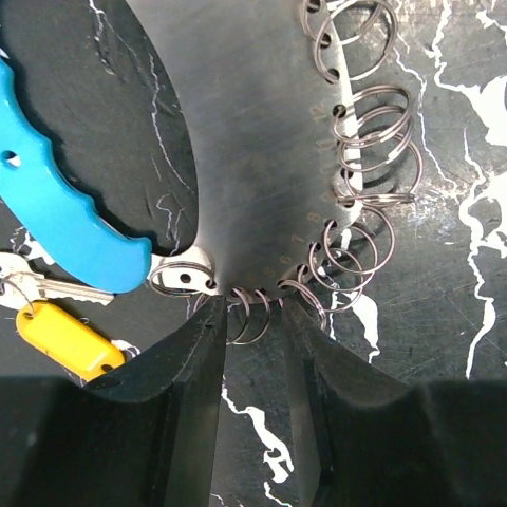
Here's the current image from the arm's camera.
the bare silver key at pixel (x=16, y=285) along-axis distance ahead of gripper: 11 mm.
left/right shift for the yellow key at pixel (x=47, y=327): Left 85 mm.
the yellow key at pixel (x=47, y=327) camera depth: 168 mm.
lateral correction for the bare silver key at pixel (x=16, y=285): Left 91 mm.
